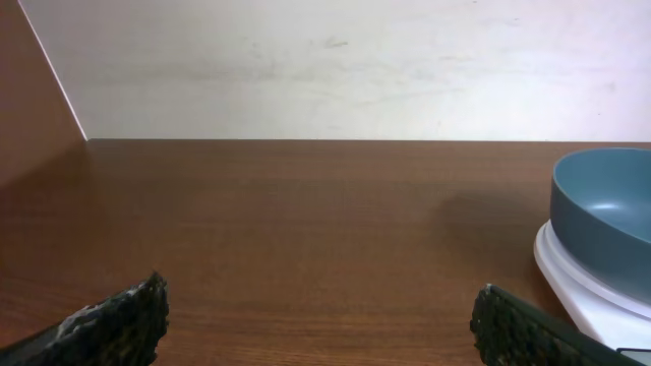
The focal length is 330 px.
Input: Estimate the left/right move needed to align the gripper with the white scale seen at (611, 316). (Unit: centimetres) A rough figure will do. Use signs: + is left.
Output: -22
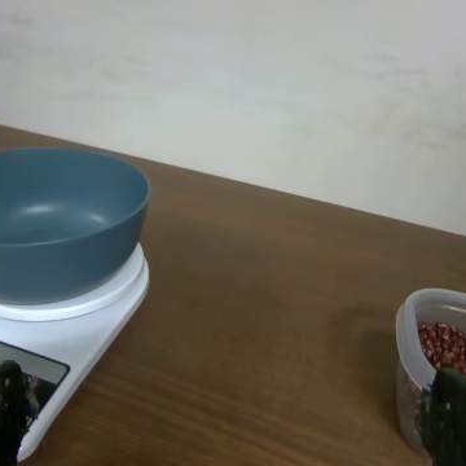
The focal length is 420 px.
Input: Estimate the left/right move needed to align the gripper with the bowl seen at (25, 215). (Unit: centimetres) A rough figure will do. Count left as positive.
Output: 19
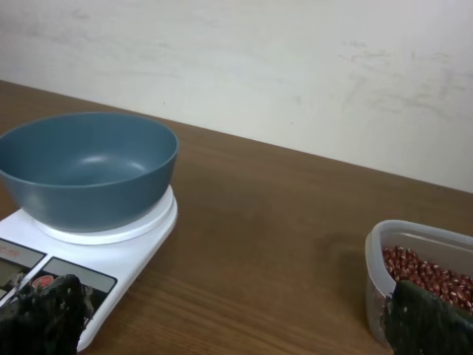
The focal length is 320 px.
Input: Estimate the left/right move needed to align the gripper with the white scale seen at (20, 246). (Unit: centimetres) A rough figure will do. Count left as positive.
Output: 20
